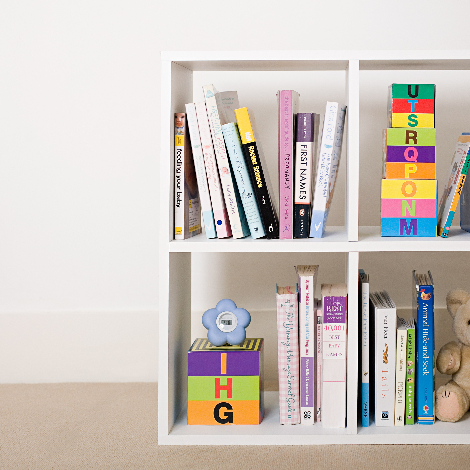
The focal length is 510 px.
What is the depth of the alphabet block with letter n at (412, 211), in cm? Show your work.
Edge pixels: (409, 179), (409, 236)
Physical size: about 12.8 cm
Apparent size = 236 - 179 = 57 px
Distance = focal length * physical size / apparent size = 510 * 12.8 / 57 = 114.5 cm
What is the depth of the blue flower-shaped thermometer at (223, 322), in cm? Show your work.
Edge pixels: (201, 320), (250, 320)
Physical size: about 11.4 cm
Apparent size = 250 - 201 = 49 px
Distance = focal length * physical size / apparent size = 510 * 11.4 / 49 = 118.7 cm
